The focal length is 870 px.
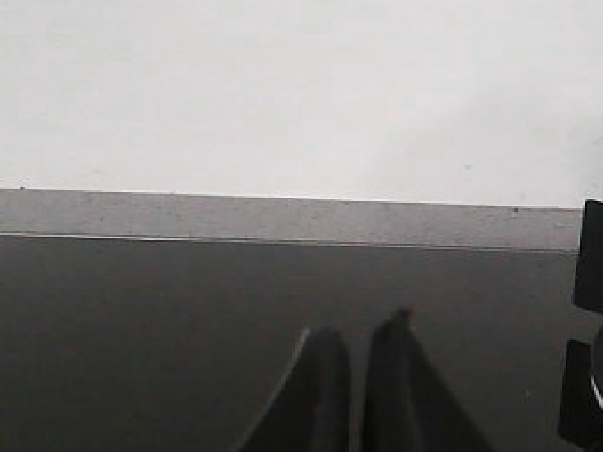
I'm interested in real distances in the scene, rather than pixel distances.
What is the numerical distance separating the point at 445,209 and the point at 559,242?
81mm

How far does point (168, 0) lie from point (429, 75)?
0.557 feet

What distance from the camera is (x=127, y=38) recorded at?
542 millimetres

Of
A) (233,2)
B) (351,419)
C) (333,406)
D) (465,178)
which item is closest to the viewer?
(333,406)

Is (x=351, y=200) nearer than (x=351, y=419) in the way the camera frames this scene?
No

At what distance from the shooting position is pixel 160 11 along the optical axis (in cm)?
53.7

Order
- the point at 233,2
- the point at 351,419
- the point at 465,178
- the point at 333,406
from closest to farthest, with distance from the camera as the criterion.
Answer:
the point at 333,406, the point at 351,419, the point at 233,2, the point at 465,178

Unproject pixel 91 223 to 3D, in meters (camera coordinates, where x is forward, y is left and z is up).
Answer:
(0.520, 0.121, 0.002)

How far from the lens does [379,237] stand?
0.511 m

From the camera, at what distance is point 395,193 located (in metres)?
0.577

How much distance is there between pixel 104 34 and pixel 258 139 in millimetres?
115

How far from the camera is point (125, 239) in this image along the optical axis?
49.3cm

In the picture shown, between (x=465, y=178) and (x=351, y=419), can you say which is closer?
(x=351, y=419)

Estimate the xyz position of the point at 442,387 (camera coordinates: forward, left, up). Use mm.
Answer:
(94, -15, -17)

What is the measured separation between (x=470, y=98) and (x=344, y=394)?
0.478 metres

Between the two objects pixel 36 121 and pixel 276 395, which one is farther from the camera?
pixel 36 121

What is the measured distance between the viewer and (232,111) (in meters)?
0.558

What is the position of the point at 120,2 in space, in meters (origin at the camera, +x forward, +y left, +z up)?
(0.535, 0.111, 0.136)

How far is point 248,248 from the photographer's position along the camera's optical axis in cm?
48.4

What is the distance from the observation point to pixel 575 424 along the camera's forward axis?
1.083 feet

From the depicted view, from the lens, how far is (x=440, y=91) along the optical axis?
0.554 metres

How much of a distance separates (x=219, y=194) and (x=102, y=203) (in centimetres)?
7.4

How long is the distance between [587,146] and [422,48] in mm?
129
